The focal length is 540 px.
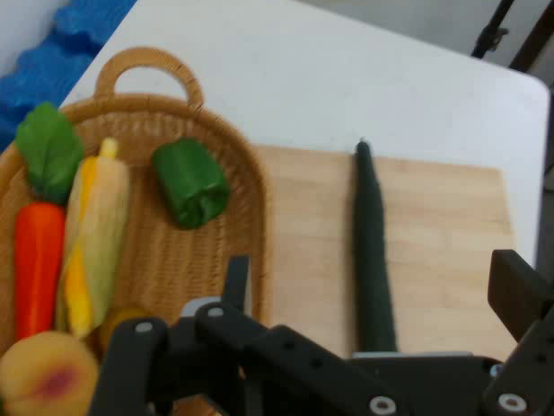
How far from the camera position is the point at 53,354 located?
0.44m

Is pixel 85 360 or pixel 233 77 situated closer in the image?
pixel 85 360

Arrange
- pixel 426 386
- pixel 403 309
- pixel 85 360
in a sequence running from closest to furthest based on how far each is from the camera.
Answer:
pixel 426 386, pixel 85 360, pixel 403 309

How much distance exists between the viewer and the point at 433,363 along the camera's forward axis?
11.9 centimetres

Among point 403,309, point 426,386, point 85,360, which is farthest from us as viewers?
point 403,309

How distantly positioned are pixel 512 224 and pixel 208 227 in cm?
35.4

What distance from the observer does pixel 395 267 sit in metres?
0.59

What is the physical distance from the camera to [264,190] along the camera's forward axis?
543mm

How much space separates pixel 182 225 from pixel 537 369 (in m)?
0.47

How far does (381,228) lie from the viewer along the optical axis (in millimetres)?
591

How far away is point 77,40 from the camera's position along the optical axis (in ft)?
2.33

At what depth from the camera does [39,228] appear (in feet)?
1.66

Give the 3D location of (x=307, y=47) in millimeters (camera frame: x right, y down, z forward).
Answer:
(42, -221, 747)

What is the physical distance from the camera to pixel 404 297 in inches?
22.49

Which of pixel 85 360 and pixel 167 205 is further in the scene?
pixel 167 205

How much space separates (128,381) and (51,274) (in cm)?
42.9

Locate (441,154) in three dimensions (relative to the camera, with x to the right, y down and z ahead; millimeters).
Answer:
(205, -66, 678)

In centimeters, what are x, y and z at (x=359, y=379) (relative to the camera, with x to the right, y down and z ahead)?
(1.5, 3.2, 10.1)

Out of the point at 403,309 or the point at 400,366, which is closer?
the point at 400,366

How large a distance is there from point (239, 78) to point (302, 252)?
25.8 centimetres

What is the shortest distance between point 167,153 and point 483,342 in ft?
1.23

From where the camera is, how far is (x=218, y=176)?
0.54 meters
